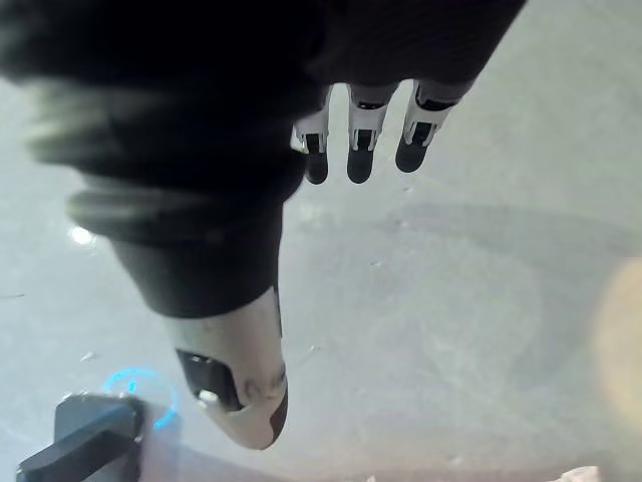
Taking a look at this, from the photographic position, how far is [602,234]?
20.5 centimetres

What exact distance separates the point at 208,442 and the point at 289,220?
0.162 meters

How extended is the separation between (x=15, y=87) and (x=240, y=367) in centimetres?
34.8

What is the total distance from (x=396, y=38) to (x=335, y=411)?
8.18 inches

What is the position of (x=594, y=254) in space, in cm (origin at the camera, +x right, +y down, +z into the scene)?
(19.2, 0.2, 20.4)

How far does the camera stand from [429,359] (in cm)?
20.3

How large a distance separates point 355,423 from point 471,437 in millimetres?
75

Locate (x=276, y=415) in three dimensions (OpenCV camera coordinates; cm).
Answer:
(-1.0, 4.4, 8.3)

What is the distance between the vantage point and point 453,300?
0.207m

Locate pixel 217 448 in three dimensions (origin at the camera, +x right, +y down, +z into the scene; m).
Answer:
(-0.064, 0.133, 0.205)

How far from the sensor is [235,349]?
61mm

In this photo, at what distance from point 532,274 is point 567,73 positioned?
0.495ft

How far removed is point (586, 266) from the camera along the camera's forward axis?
20.3cm

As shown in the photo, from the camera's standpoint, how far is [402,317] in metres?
0.207

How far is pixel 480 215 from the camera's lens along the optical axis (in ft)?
0.695

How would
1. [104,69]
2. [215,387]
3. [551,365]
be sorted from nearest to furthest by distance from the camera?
[104,69] → [215,387] → [551,365]

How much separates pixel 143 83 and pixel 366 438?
22.4 cm

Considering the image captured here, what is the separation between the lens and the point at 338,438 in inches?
7.91

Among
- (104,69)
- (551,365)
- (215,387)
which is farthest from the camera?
(551,365)

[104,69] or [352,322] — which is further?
[352,322]

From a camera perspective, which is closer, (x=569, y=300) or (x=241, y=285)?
(x=241, y=285)

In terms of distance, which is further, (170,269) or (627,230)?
(627,230)

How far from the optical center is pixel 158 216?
46 mm
